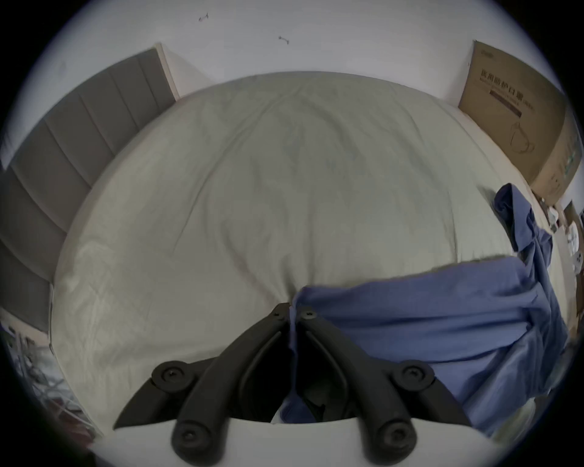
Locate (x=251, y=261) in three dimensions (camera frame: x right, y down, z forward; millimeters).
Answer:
(-30, 19, 122)

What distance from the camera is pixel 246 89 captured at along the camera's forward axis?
37.5 cm

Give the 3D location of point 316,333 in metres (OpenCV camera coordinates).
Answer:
(0.011, 0.048, 0.073)

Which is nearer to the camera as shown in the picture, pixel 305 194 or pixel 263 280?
pixel 263 280

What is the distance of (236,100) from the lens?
321 millimetres

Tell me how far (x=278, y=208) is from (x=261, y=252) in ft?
0.136

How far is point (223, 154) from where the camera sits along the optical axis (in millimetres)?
193

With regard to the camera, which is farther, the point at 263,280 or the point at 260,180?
the point at 260,180

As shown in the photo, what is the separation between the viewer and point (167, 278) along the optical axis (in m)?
0.118

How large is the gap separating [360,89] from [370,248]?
475mm

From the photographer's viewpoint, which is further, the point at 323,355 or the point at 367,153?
the point at 367,153

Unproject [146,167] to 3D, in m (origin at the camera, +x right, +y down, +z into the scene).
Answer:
(-0.255, -0.118, 0.217)

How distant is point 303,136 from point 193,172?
5.70 inches

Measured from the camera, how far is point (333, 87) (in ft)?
1.109

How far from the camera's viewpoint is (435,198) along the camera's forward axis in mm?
140

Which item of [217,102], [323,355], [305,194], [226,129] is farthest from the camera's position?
[217,102]

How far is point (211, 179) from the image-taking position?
171 millimetres

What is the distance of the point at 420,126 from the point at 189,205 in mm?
397

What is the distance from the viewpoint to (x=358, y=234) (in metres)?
0.126

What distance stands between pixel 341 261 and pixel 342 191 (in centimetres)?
6.6

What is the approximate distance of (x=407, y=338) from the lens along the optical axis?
0.097 m

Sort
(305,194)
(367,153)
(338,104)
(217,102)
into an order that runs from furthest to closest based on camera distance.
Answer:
(217,102) → (338,104) → (367,153) → (305,194)

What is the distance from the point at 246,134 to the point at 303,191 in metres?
0.144
